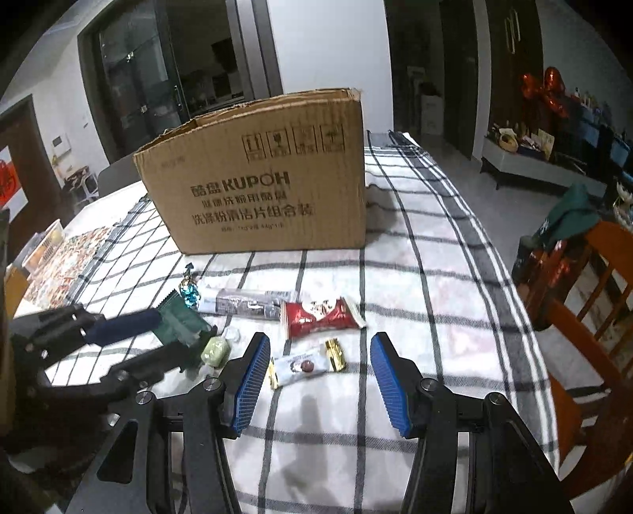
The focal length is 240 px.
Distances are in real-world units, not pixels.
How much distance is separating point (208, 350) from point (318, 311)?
10.0cm

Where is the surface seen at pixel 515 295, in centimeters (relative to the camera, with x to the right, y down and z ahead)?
(19.0, 2.3, 18.1)

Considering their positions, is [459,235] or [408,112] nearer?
[459,235]

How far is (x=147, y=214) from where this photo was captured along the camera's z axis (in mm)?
427

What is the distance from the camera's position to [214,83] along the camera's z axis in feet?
8.641

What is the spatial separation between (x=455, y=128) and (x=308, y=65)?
232.0 centimetres

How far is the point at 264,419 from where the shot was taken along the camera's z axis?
0.488 feet

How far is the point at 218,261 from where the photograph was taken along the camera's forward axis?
0.901ft

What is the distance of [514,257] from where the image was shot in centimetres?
114.4

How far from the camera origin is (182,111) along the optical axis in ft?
3.885

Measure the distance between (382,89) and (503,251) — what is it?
3.880 ft

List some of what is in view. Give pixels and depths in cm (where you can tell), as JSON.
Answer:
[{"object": "tablecloth", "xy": [435, 284], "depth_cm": 21.1}, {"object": "red packet", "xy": [321, 316], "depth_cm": 18.4}, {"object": "patterned mat", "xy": [67, 264]}, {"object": "orange wooden chair", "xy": [583, 337]}, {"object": "blue foil sweet", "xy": [190, 291], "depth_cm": 22.3}, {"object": "open cardboard box", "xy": [264, 185], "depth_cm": 20.5}]

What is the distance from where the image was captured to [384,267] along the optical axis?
9.24 inches

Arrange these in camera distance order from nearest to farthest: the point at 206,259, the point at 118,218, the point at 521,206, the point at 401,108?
the point at 206,259 → the point at 118,218 → the point at 521,206 → the point at 401,108

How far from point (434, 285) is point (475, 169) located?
2.533m

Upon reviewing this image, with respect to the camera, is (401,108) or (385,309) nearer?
(385,309)

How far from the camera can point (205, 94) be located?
2745 millimetres

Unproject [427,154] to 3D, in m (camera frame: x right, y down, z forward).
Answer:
(0.216, -0.238, 0.418)
